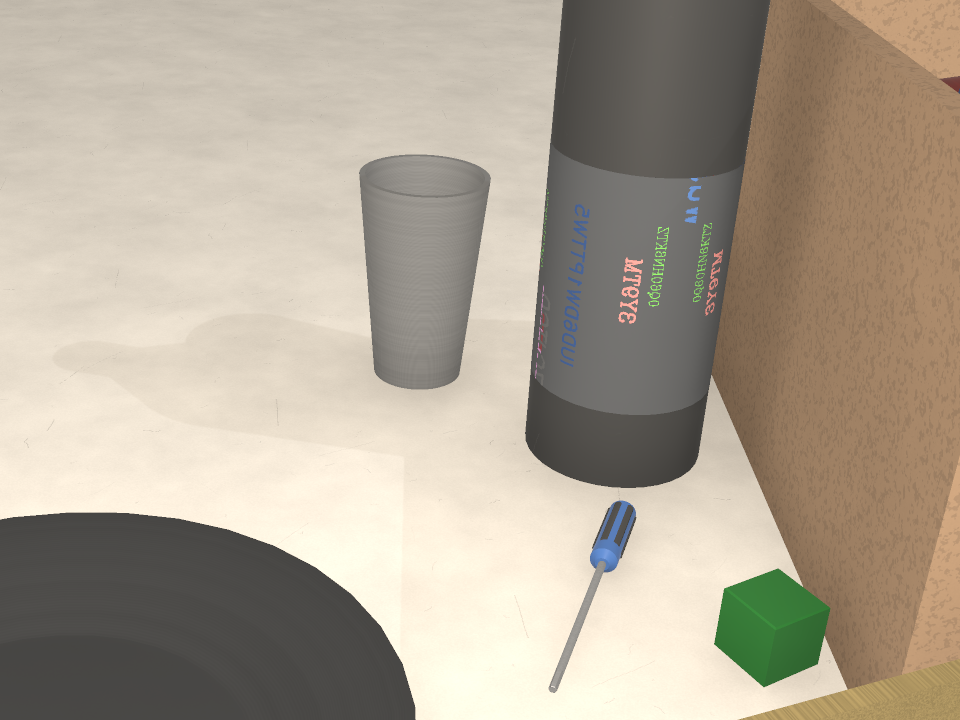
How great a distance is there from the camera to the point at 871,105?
493mm

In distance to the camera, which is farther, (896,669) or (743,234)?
(743,234)

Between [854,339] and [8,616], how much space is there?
34.3 centimetres

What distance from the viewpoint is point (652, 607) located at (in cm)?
53.5

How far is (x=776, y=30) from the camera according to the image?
62.4 centimetres

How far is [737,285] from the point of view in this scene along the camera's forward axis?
0.680m

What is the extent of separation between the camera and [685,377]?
23.56 inches

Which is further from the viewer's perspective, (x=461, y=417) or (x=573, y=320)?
(x=461, y=417)

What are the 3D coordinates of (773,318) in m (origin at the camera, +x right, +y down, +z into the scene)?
(0.139, -0.020, 0.612)

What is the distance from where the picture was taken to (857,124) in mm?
508

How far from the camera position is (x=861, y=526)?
48.8 centimetres

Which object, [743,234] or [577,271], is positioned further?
[743,234]

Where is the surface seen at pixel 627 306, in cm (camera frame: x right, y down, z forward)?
(6.6, -2.4, 57.4)

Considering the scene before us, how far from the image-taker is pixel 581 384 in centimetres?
59.9

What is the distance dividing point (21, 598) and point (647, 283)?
28.9 centimetres

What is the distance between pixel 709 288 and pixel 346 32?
3.064ft

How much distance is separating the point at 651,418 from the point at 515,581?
0.108 m
